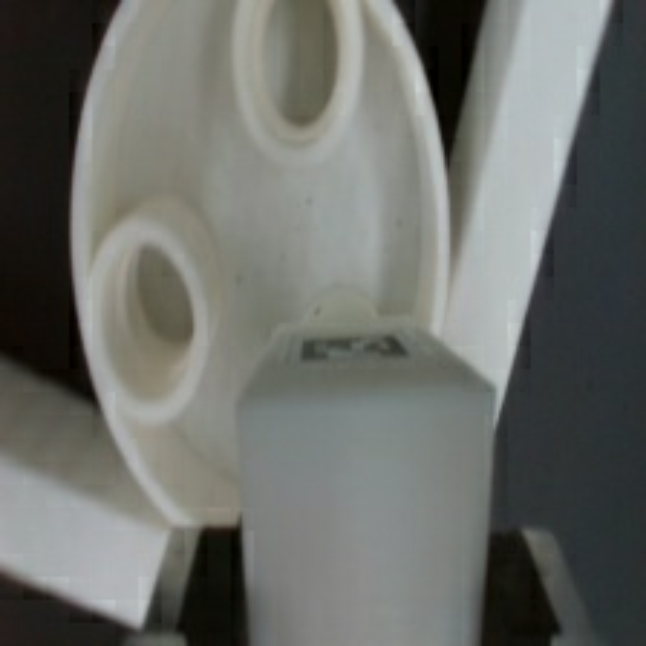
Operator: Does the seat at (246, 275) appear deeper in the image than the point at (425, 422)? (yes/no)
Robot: Yes
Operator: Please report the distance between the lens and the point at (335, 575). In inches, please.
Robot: 3
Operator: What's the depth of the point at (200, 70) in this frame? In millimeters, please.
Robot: 132
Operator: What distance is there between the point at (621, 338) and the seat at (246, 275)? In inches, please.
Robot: 5
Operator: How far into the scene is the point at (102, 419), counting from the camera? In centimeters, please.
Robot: 16
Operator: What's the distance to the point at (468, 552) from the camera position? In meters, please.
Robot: 0.07
